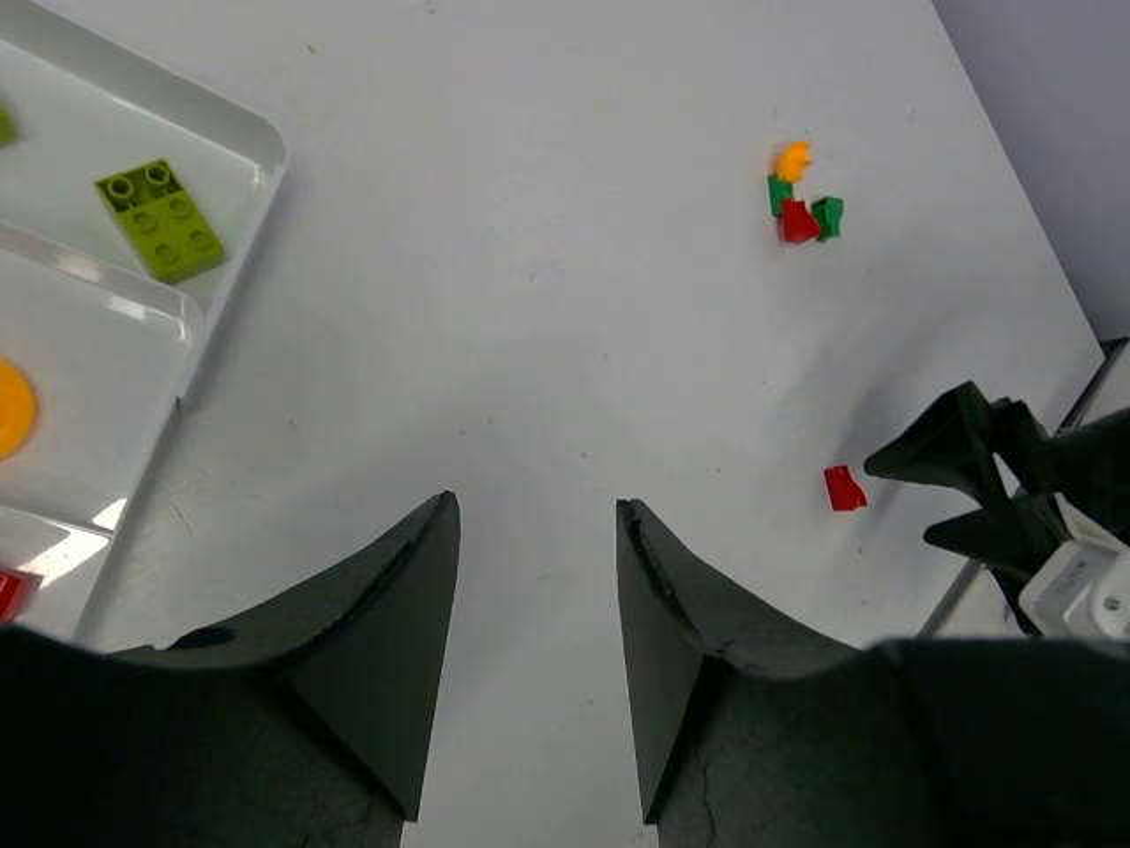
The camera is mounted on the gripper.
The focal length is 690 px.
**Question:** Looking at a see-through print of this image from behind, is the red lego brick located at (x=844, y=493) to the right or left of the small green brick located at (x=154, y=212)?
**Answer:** Left

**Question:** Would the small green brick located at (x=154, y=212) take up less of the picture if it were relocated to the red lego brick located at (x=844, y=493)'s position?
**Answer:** Yes

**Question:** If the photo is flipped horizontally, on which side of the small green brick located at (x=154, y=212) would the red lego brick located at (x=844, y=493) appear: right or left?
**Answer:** Left

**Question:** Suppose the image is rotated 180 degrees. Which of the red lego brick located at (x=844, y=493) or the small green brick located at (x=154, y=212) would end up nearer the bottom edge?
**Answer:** The small green brick

